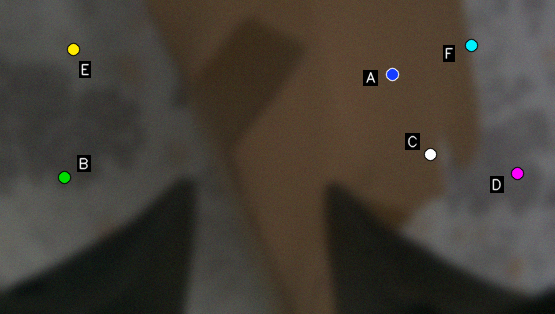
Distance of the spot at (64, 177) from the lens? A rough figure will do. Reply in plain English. The spot at (64, 177) lies at roughly 27 cm from the camera.
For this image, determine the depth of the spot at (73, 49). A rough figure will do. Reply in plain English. The range from the camera to the spot at (73, 49) is 27 cm.
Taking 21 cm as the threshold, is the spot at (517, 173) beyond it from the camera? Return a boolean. True
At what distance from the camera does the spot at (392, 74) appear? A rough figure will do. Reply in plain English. From the lens, the spot at (392, 74) is about 37 cm away.
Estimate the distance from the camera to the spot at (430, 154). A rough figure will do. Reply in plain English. From the viewpoint of this photo, the spot at (430, 154) is 41 cm away.
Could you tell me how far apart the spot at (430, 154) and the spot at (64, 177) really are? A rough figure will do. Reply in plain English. The distance from the spot at (430, 154) to the spot at (64, 177) is 28 cm.
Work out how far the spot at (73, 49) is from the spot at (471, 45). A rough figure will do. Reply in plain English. The distance of the spot at (73, 49) from the spot at (471, 45) is about 32 cm.
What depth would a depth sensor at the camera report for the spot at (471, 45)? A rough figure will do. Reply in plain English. The estimated depth of the spot at (471, 45) from the camera is 42 cm.
